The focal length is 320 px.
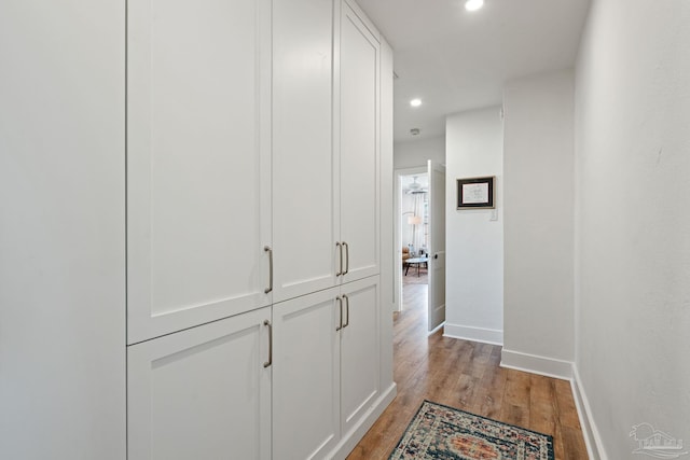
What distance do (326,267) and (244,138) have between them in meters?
0.77

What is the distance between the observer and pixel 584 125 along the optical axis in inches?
87.4

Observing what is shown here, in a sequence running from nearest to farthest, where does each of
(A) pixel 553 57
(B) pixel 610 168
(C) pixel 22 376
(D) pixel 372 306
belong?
(C) pixel 22 376, (B) pixel 610 168, (D) pixel 372 306, (A) pixel 553 57

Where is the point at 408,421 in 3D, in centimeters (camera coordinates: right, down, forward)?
(42, 128, 217)

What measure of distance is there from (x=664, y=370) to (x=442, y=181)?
3.66 metres

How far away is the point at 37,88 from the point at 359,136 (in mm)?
1556

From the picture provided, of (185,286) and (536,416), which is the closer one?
(185,286)

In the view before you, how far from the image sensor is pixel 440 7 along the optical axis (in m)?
2.01

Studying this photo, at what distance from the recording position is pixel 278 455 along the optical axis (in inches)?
53.6

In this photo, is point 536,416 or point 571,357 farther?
point 571,357

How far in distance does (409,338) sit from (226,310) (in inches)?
123

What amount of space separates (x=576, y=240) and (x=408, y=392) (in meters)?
1.85

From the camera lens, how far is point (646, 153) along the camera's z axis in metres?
1.03

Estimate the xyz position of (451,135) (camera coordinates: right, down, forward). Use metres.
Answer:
(1.26, -1.13, 3.85)

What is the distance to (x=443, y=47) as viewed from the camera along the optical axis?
8.10 ft

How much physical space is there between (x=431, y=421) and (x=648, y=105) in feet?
6.77

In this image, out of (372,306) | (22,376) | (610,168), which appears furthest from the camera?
(372,306)

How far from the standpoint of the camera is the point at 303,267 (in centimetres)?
152

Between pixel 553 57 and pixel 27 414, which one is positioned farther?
pixel 553 57

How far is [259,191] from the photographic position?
1262 millimetres

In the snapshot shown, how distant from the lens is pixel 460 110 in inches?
147

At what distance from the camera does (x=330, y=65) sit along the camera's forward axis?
5.66 ft

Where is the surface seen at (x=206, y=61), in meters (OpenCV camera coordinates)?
(-0.45, -0.55, 1.07)
